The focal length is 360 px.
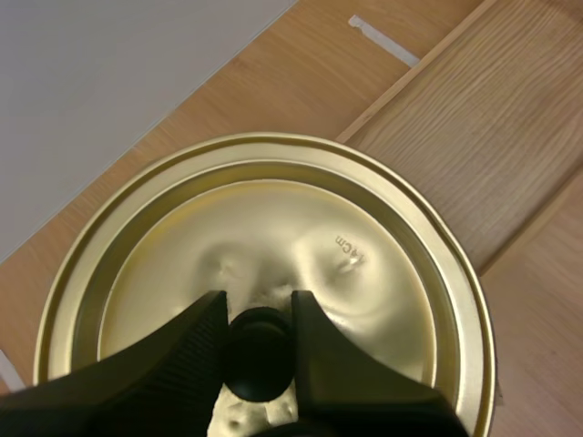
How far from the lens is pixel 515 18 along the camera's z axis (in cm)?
31.9

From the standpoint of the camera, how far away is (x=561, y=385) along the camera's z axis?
247 mm

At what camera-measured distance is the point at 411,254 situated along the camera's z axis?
0.469ft

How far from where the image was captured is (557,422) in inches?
9.51

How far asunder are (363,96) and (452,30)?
0.109 meters

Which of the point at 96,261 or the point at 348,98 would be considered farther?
the point at 348,98

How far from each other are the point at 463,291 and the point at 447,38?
0.859ft

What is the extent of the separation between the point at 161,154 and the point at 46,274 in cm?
15.0

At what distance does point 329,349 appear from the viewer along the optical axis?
0.078 metres

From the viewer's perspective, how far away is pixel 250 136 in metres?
0.143

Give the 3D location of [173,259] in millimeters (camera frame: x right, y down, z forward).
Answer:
(-52, 17, 148)

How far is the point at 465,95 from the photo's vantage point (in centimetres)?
30.5

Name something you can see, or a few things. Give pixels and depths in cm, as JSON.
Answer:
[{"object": "golden lid", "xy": [364, 274], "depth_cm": 14.4}]

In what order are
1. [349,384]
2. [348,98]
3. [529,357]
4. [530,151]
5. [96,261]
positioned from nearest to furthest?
[349,384]
[96,261]
[529,357]
[530,151]
[348,98]

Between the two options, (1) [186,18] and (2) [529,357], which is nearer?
(2) [529,357]

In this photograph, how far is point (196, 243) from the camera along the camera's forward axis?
0.486ft

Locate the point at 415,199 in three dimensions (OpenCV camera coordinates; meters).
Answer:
(0.046, -0.007, 0.139)

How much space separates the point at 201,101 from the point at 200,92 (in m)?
0.011
